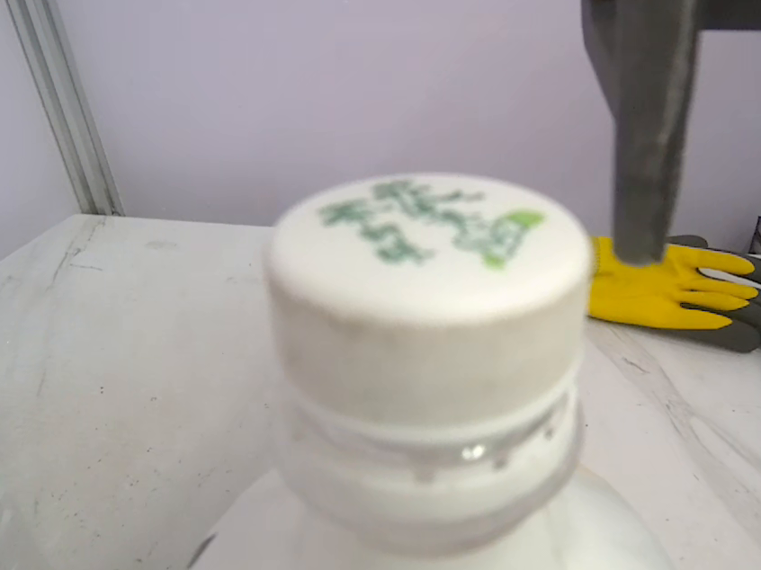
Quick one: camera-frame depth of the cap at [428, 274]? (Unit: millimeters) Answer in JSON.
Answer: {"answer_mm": 49}
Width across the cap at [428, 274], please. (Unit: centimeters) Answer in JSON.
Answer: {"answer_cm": 3}
